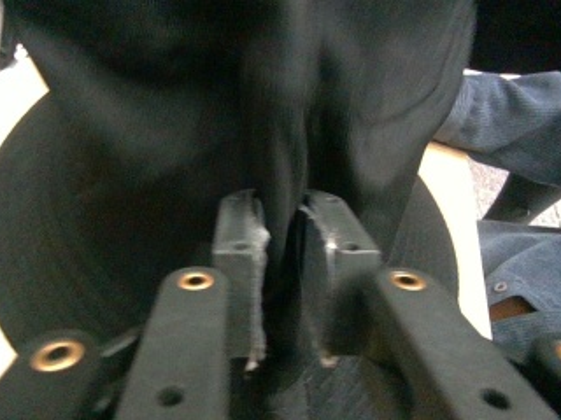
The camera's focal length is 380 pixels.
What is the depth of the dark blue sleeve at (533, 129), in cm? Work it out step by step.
True span ≈ 12.6 cm
Opposite edges: (523, 176), (546, 74)
Span in the image = √((546 − 523)² + (176 − 74)²) = 105 px
Distance = focal length × true span / span in the image = 380 × 12.6 / 105 = 45.6 cm
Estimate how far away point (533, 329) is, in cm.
37.2
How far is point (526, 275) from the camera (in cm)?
40.5
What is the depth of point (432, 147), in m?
0.500
